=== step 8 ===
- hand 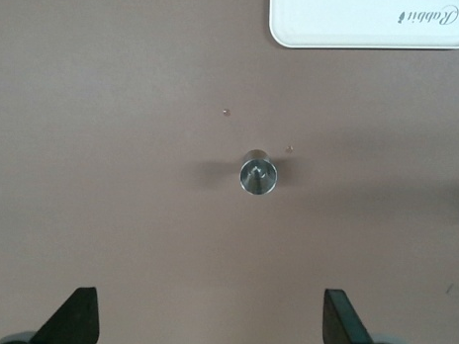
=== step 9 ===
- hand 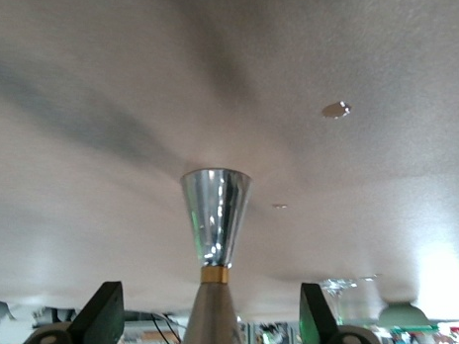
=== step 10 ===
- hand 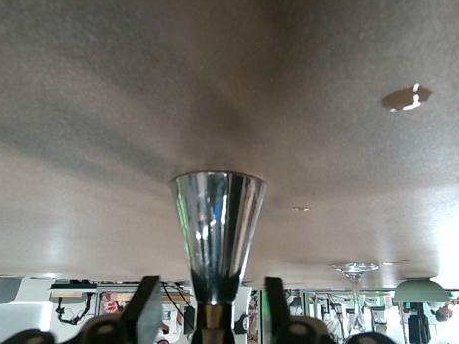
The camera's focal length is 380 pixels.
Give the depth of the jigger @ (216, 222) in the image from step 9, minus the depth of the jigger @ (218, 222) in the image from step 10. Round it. 6 cm.
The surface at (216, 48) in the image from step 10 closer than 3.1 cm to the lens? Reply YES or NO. NO.
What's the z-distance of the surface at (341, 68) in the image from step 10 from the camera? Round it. 8 cm.
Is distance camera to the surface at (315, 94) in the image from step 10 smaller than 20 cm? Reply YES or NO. YES.
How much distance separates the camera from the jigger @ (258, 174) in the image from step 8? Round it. 50 cm.
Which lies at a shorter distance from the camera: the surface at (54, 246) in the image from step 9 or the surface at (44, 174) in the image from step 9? The surface at (44, 174) in the image from step 9.
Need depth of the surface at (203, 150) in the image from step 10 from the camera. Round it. 13 cm.
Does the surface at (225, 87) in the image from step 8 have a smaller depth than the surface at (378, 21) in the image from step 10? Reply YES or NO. NO.
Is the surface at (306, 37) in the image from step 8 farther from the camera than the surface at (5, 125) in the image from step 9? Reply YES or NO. YES.
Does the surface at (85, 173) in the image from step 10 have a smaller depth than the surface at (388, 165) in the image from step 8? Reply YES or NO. YES.
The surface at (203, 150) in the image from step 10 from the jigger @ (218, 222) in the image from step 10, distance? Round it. 3 cm.
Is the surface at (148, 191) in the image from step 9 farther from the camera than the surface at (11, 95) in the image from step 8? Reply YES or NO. NO.
